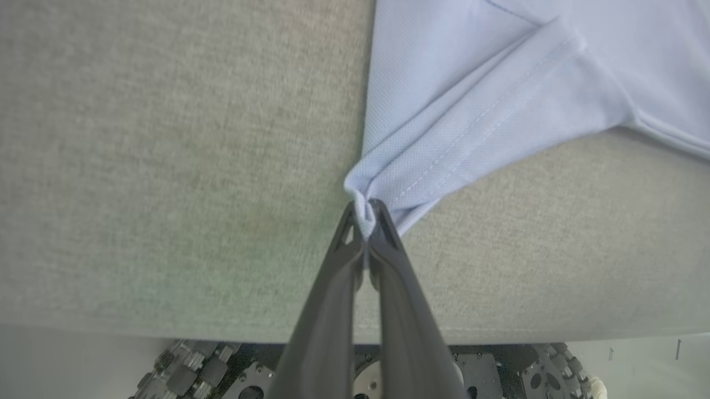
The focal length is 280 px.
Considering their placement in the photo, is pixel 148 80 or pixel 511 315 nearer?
pixel 148 80

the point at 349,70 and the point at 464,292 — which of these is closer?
the point at 349,70

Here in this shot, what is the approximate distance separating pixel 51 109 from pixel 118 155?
0.024 meters

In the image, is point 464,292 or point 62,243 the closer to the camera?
point 62,243

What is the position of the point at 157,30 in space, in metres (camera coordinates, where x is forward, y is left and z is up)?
(0.082, 0.063, 0.054)

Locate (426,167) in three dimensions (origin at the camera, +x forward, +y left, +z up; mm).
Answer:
(113, -29, 14)

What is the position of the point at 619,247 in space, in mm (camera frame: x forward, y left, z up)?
(177, -177, -32)

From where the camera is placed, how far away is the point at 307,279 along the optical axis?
116mm

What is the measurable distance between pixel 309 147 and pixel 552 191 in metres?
0.135

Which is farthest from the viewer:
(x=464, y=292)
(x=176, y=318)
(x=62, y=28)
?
(x=464, y=292)

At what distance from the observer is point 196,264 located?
0.327 ft

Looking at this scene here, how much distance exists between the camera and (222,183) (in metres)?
0.096

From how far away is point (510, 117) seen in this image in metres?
0.123

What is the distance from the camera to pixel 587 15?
12.3cm

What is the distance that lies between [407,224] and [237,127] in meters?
0.077

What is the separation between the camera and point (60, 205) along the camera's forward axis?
8.3 cm

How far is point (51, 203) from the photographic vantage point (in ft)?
0.270

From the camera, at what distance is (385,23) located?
0.100 metres

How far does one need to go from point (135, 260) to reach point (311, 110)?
3.22 inches

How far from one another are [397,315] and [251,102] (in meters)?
0.084

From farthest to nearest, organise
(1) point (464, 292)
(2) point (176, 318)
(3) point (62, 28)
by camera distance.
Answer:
(1) point (464, 292) → (2) point (176, 318) → (3) point (62, 28)

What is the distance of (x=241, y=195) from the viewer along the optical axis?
0.325ft
